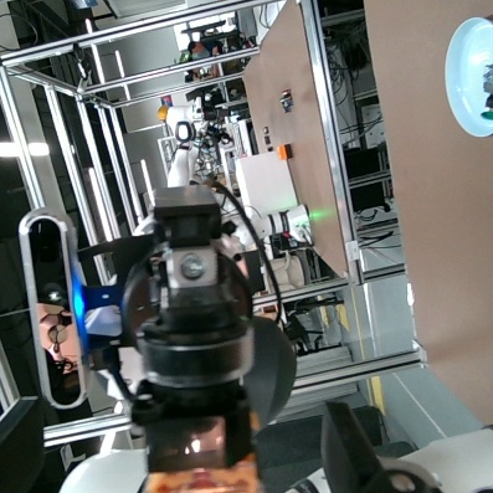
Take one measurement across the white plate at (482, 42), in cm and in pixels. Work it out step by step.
Physical size ≈ 17.6 cm
Opposite edges: (483, 19), (483, 135)
Size in the image = 135 − 19 = 116 px
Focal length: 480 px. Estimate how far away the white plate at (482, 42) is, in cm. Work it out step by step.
Depth = focal length × physical size / size in the image = 480 × 17.6 / 116 = 72.8 cm
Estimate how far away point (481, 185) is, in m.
0.854
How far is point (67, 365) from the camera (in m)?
0.272
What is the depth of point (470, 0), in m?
0.765
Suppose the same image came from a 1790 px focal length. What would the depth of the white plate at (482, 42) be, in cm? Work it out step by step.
Depth = focal length × physical size / size in the image = 1790 × 17.6 / 116 = 271.6 cm
